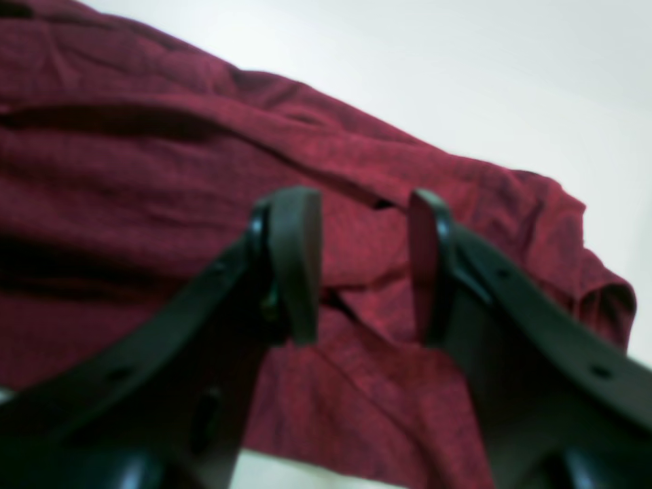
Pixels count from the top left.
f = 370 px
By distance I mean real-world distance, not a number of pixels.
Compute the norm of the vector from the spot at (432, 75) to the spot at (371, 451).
19.8 cm

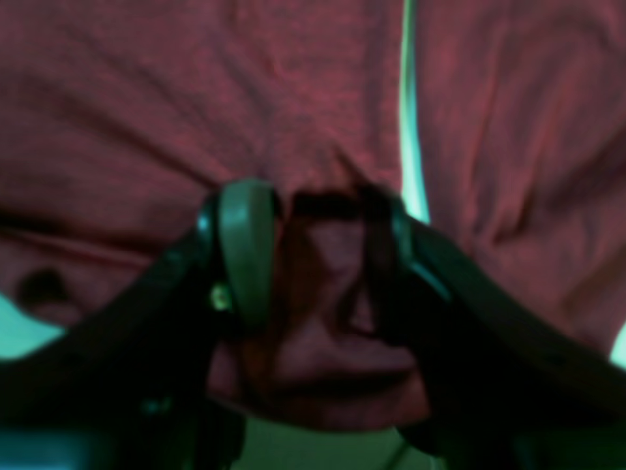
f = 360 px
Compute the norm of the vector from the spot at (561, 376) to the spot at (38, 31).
16.9 cm

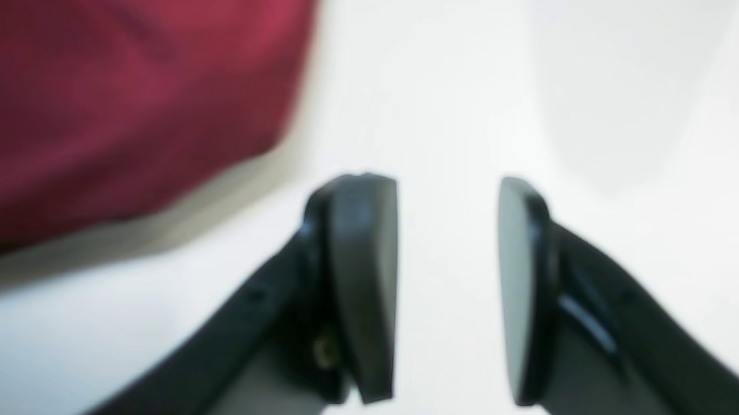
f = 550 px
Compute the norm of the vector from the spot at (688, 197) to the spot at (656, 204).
2.1 cm

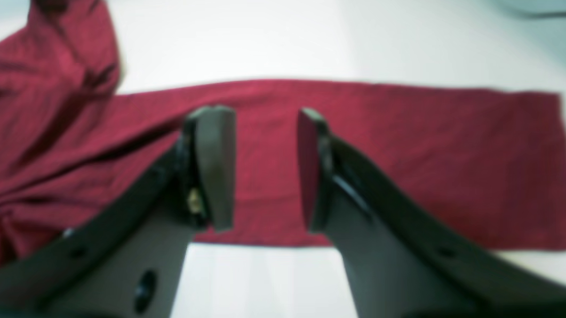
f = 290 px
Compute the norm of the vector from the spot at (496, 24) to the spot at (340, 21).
12.1 cm

